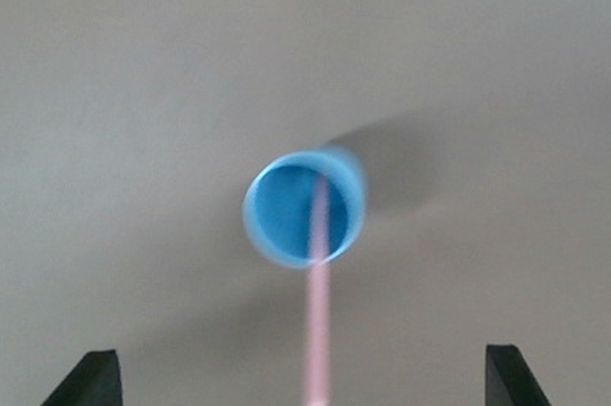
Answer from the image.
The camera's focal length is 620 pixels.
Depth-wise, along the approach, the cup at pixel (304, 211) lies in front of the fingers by 0.331 m.
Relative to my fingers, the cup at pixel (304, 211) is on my left.
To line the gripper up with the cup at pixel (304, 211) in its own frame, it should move 0.019 m left and 0.041 m down.
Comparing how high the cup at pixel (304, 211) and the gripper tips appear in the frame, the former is higher.
